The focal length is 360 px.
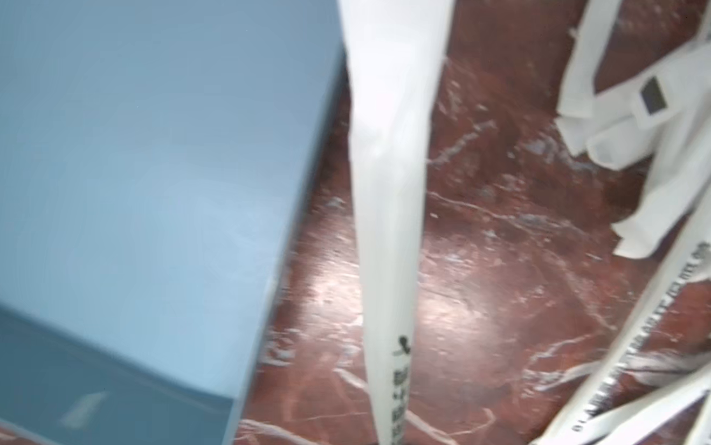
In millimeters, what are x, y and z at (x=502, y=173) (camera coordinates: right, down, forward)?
(60, -18, 143)

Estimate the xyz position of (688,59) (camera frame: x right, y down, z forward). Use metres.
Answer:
(0.105, -0.048, 0.110)

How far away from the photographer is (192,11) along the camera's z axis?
155mm

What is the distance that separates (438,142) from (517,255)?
0.056 m

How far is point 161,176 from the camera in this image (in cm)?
17.3

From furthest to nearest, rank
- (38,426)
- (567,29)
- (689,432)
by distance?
1. (38,426)
2. (689,432)
3. (567,29)

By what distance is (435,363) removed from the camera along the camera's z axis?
0.549ft

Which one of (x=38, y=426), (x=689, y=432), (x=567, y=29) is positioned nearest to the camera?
(x=567, y=29)

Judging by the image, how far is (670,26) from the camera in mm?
121

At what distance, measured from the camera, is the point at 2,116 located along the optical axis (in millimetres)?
181

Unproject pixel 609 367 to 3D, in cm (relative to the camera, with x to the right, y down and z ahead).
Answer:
(10.8, 5.7, 14.1)

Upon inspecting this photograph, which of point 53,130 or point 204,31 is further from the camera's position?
point 53,130

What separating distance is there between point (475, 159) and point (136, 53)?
0.144 metres

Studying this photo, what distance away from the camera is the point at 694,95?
112 mm

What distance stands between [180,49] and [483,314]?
16.4 centimetres

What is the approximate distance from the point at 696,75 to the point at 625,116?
0.85 inches

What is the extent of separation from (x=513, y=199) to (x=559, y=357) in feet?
0.238

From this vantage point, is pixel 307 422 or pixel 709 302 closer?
pixel 709 302

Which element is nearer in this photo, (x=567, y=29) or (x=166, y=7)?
(x=567, y=29)

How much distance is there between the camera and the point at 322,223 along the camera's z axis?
164 mm

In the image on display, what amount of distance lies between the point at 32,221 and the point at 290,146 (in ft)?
0.452

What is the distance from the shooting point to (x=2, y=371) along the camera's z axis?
0.622 ft

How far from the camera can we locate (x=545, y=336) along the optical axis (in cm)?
15.3
